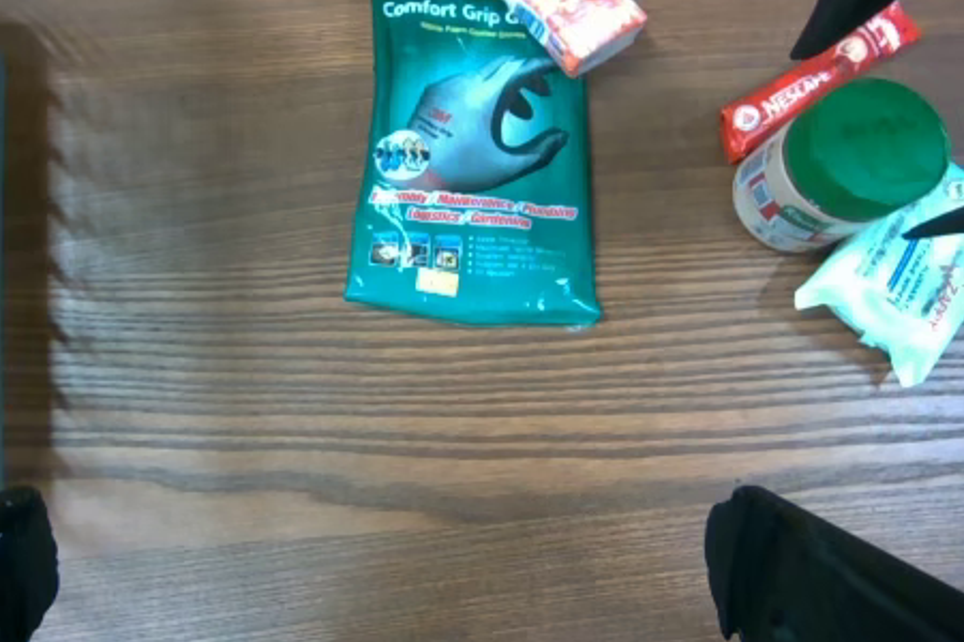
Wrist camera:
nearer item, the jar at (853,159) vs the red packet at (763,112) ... The jar
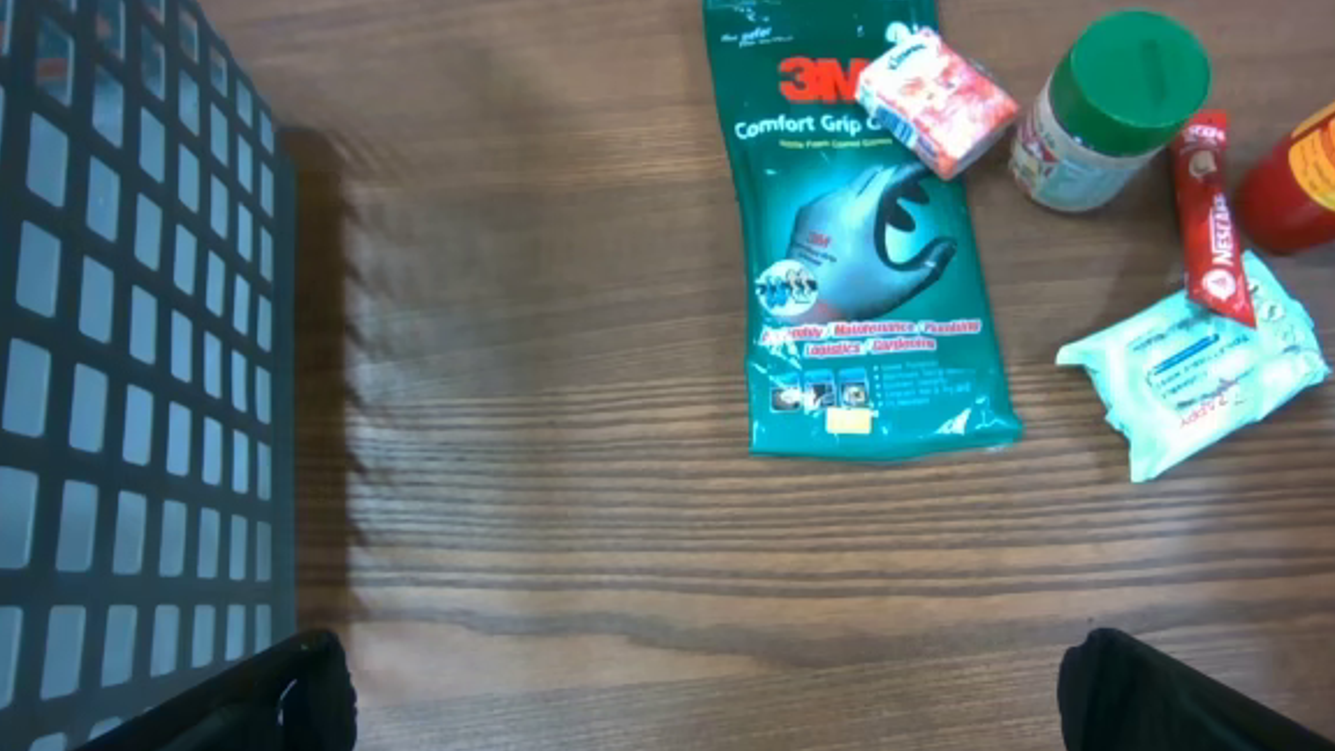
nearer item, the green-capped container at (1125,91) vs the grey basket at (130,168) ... The grey basket
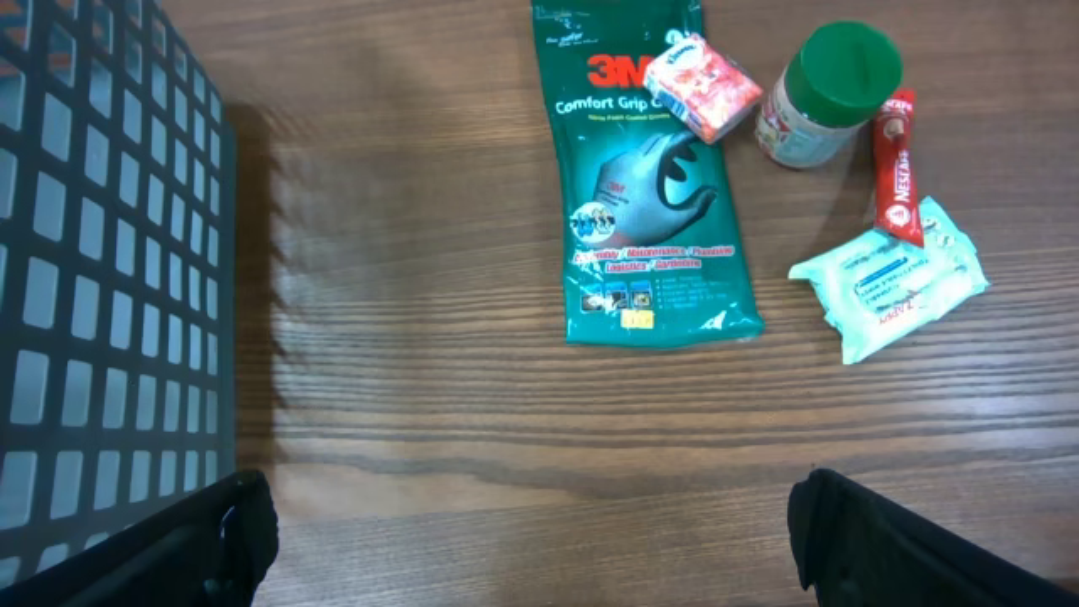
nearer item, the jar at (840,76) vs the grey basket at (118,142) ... The grey basket
